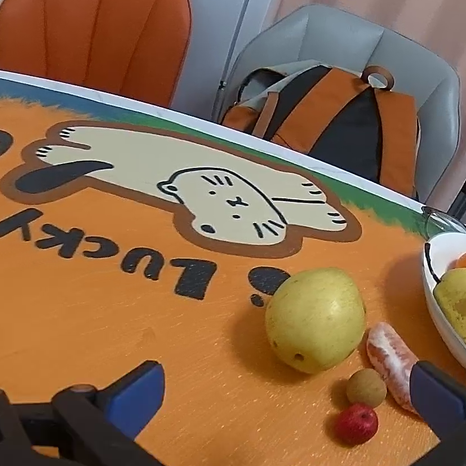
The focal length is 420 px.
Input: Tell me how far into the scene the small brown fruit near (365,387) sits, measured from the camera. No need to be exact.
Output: The small brown fruit near (365,387) sits about 25 cm away.
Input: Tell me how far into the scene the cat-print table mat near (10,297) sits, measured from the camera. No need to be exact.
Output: Roughly 23 cm.
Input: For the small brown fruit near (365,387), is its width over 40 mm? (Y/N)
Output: N
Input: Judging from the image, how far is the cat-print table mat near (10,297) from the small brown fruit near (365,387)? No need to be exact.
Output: I get 23 cm.
